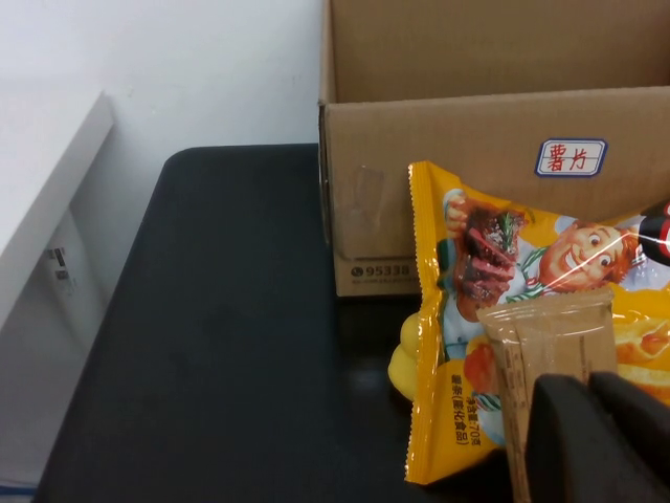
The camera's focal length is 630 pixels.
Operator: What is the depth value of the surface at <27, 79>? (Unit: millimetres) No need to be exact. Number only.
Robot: 577
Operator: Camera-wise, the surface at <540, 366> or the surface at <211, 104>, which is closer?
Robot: surface at <540, 366>
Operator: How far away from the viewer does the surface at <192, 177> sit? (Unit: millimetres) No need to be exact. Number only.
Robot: 586
